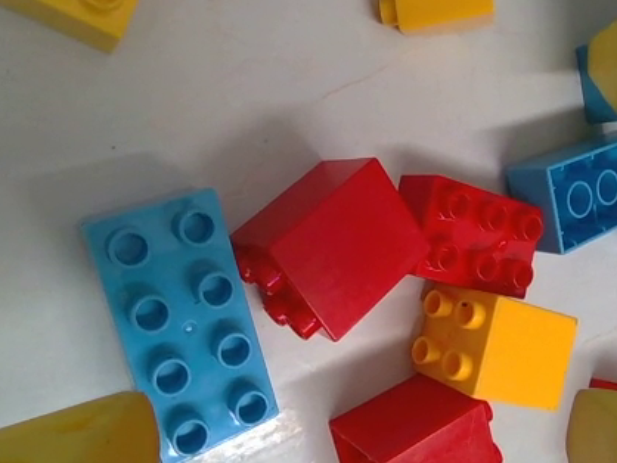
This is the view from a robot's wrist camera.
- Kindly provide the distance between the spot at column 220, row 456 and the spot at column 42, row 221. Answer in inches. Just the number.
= 3.2
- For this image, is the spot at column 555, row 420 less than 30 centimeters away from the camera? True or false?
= true
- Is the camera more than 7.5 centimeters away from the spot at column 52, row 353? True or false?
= true
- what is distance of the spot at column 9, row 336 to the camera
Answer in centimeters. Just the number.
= 14.7
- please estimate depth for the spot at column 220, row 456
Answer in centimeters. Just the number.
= 17.2
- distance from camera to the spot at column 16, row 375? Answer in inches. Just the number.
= 5.8
